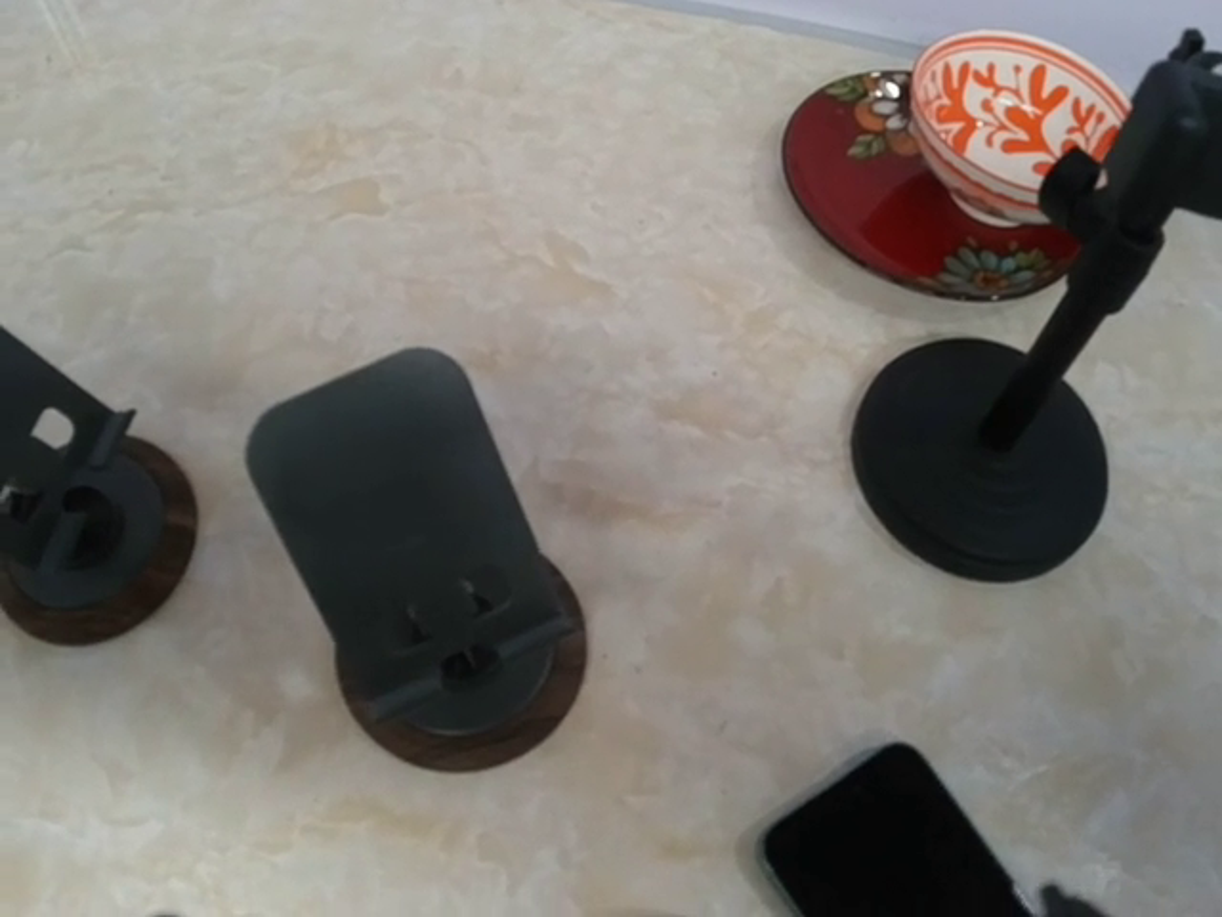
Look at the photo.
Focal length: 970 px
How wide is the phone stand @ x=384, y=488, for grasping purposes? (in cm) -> About 6.7 centimetres
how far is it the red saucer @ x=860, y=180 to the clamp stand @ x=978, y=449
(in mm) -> About 164 millimetres
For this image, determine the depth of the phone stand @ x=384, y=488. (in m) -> About 0.275 metres
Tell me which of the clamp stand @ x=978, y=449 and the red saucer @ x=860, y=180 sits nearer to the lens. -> The clamp stand
